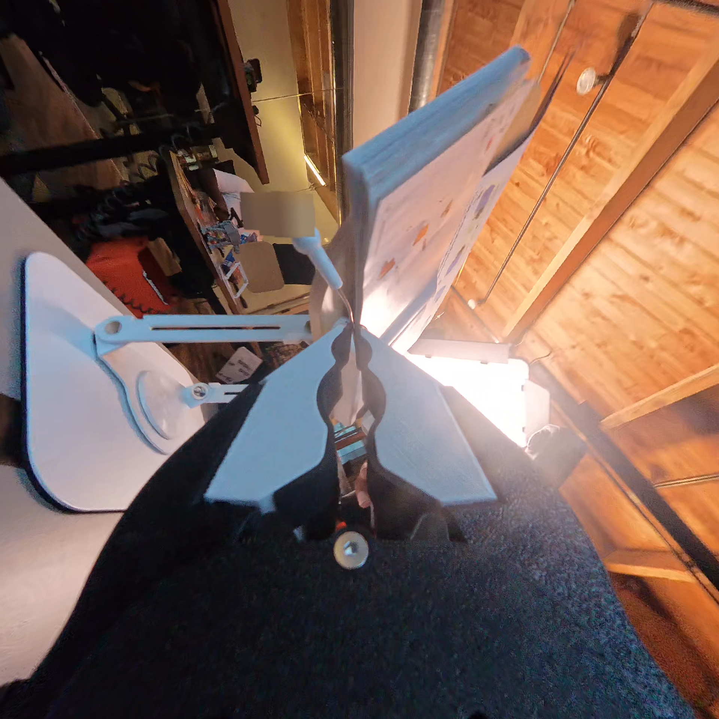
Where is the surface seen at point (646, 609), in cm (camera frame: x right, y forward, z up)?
(303.5, 318.9, -264.7)

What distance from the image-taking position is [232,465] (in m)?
0.071

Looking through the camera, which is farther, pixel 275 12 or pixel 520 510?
pixel 275 12

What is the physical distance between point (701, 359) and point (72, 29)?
12.773 feet

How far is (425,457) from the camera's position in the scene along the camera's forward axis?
7.3cm

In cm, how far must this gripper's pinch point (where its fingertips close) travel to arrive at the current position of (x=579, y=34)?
338.0

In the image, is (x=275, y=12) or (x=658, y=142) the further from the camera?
(x=275, y=12)

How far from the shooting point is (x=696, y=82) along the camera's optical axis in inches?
61.17

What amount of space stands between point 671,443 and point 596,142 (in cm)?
240.7

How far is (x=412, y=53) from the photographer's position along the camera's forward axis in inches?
107.74

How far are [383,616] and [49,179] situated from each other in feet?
8.221

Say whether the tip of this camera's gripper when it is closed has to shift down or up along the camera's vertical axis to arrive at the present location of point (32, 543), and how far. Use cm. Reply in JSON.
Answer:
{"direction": "down", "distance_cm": 9.1}

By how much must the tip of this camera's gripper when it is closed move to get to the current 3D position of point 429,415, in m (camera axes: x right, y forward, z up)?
(0.020, -0.067, -0.030)

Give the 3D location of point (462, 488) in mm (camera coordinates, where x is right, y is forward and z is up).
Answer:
(23, 67, -29)

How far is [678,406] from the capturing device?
7.512 feet

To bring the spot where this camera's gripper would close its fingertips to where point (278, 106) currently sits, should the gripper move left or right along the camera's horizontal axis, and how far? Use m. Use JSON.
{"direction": "left", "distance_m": 0.833}

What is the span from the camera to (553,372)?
320.7 cm

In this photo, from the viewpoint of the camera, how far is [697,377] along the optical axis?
1929 mm

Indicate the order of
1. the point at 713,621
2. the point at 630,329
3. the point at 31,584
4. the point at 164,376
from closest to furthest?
the point at 31,584
the point at 164,376
the point at 630,329
the point at 713,621

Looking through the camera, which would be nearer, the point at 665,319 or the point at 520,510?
the point at 520,510

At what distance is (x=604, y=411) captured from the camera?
2841 mm

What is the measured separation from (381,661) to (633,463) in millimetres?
3390

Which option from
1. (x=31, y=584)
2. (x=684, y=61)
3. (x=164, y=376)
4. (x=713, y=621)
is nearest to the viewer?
(x=31, y=584)

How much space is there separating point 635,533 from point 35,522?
4.376 meters

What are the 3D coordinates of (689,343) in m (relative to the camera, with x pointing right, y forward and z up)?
(2.301, 2.100, 0.111)

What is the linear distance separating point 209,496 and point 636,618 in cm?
526.7

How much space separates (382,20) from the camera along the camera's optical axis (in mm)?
2634
